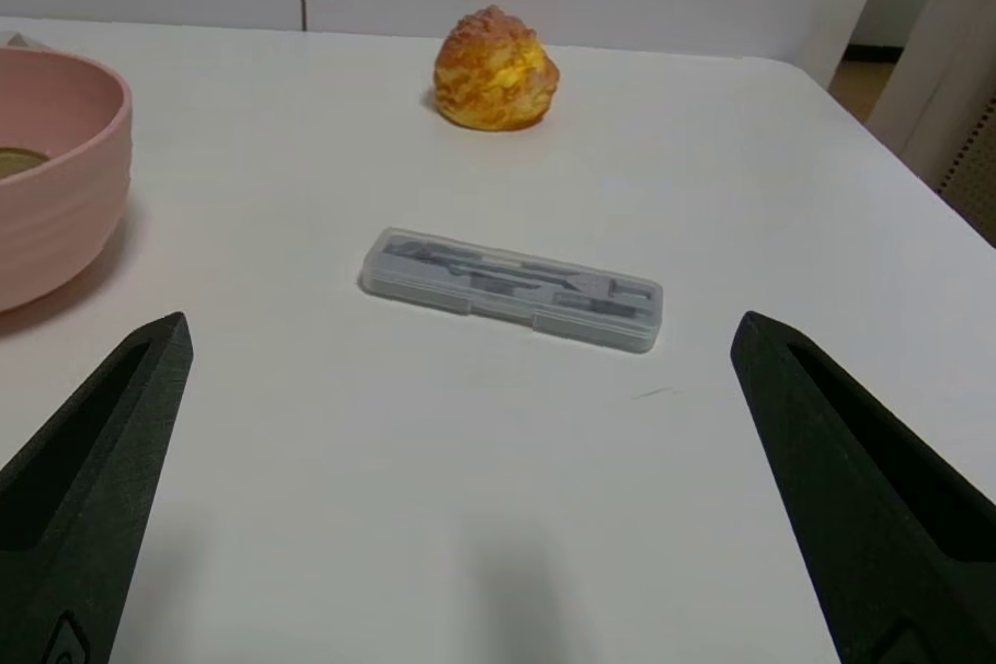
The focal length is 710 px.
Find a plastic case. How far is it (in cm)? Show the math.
Position in the image: (580, 302)
Endpoints: (366, 259), (660, 319)
Size in the image = √((660 − 366)² + (319 − 259)²) = 300 px
True size ≈ 12.8 cm
Depth = focal length × true size ÷ size in the image = 710 × 12.8 ÷ 300 = 30.3 cm
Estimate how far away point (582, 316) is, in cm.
29.3
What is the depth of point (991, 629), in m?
0.064
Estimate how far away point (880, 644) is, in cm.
7.8
